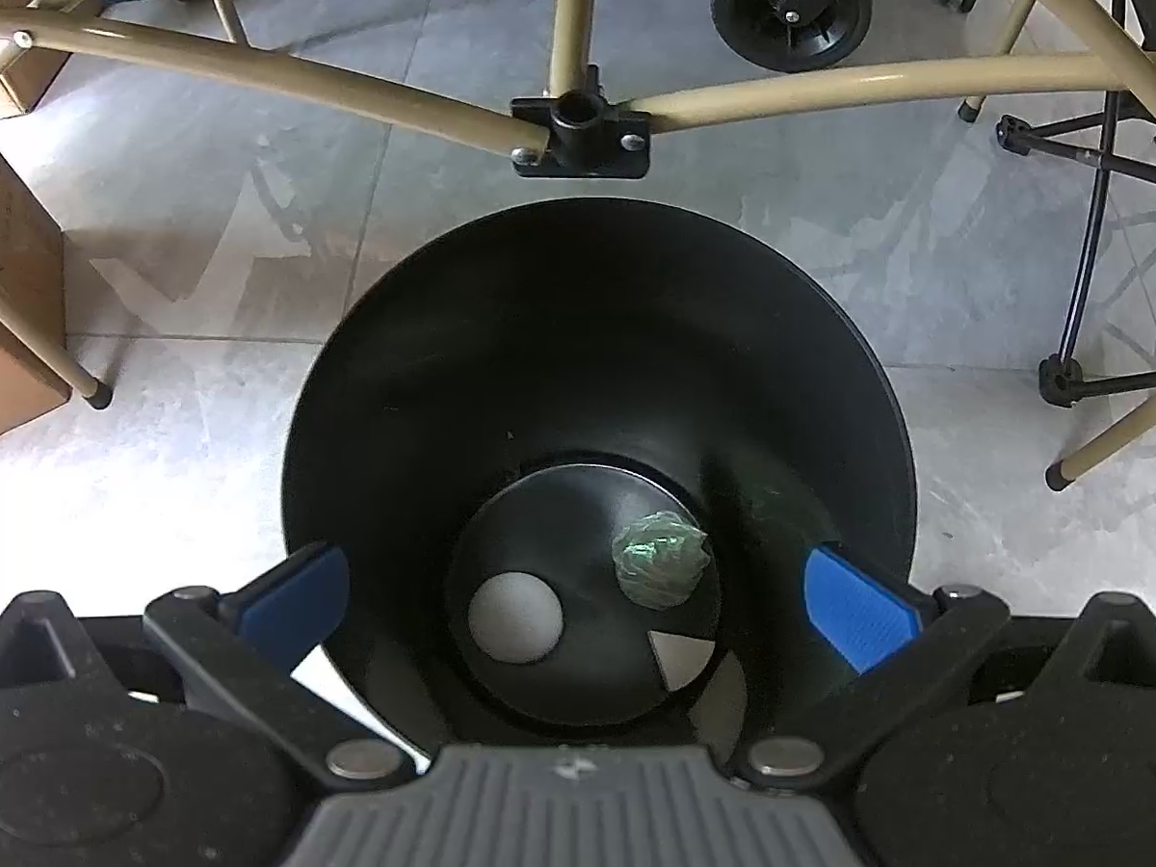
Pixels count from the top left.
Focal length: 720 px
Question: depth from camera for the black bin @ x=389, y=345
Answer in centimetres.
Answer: Approximately 27.2 cm.

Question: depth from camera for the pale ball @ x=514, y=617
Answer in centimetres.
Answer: Approximately 43.9 cm.

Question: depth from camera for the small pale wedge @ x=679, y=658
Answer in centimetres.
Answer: Approximately 43.3 cm.

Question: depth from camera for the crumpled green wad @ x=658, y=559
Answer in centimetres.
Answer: Approximately 43.8 cm.

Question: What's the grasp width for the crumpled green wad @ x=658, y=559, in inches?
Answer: Approximately 2.4 in.

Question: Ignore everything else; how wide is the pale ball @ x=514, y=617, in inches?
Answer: Approximately 2.4 in.

